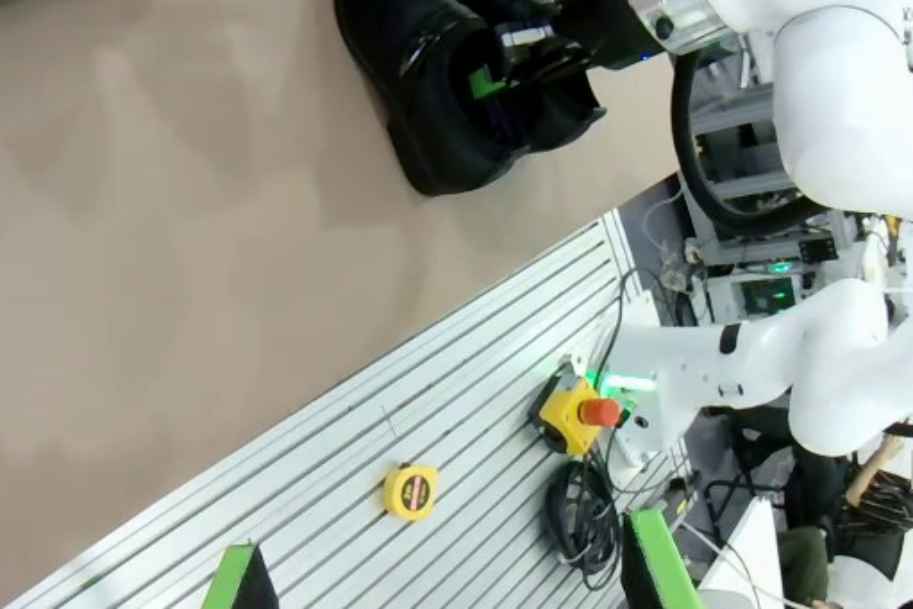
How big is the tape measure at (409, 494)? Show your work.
Actual size: about 5.6 cm
Opposite edges: (406, 518), (413, 466)
Apparent size = sqrt((413 - 406)^2 + (518 - 466)^2) = 52 px
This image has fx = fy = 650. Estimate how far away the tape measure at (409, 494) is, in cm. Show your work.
Distance from the camera = focal length * actual size / apparent size = 650 * 5.6 / 52 = 70.0 cm
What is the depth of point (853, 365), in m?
0.645
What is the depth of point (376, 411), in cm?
68.4
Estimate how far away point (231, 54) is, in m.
0.428
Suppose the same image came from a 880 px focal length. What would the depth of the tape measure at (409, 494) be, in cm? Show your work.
Distance from the camera = focal length * actual size / apparent size = 880 * 5.6 / 52 = 94.8 cm
